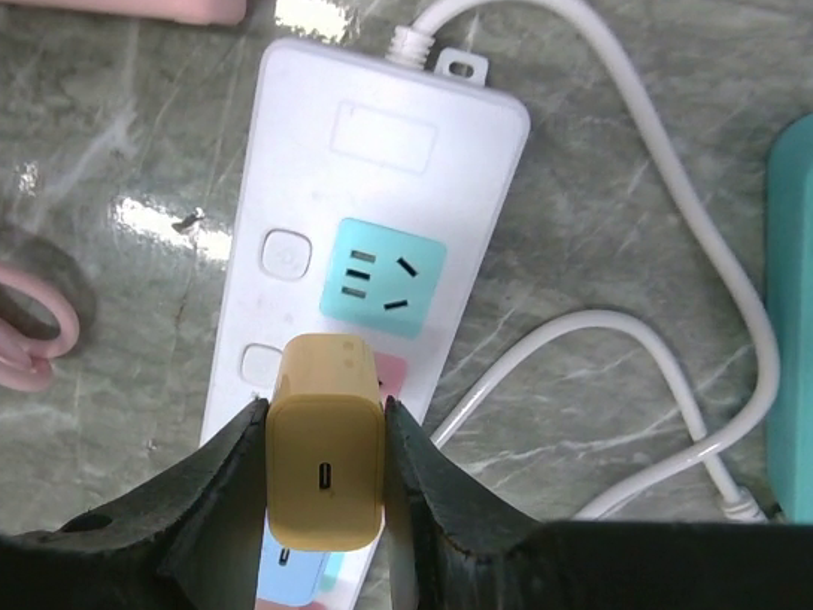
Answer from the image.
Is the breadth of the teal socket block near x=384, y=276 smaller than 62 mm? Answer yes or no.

yes

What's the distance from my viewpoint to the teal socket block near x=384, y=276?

186 mm

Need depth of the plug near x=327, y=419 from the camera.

130 mm

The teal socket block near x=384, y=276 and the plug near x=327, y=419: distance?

69 mm

